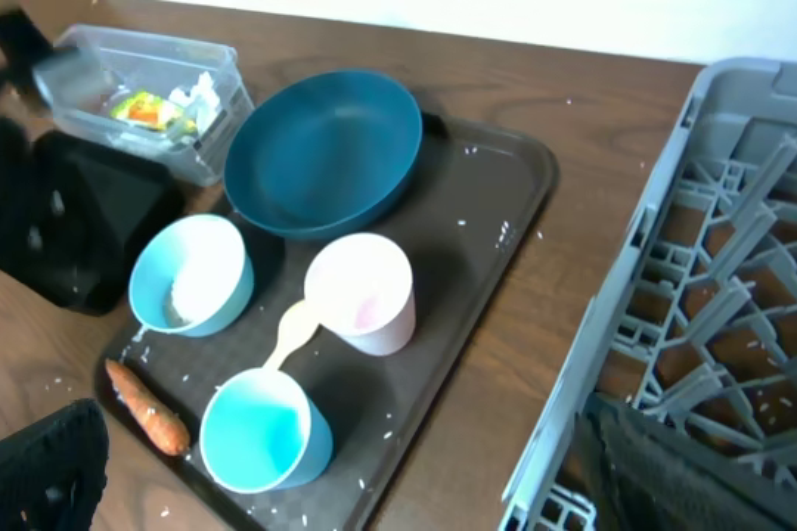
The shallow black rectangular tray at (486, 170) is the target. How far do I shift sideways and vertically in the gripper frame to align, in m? In the gripper's frame, pointing the fingers straight at the shallow black rectangular tray at (486, 170) calls for a shift of 0.141 m right and 0.035 m down.
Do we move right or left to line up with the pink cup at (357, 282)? That's right.
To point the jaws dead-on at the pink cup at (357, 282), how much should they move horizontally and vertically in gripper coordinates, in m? To center the pink cup at (357, 282) on the tool axis, the gripper moves 0.018 m right and 0.092 m down.
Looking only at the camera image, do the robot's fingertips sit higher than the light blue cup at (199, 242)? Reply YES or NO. NO.
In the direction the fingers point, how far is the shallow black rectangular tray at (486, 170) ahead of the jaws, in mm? 371 mm from the fingertips.
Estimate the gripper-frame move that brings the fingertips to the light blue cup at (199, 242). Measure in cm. The hand-frame displacement from the fingertips to the light blue cup at (199, 242) is 13.4 cm left, 10.9 cm down and 37.1 cm forward.
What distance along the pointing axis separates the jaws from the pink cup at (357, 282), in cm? 25.1 cm more.
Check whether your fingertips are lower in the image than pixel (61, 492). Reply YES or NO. NO.
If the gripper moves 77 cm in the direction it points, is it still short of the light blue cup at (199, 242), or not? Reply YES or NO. NO
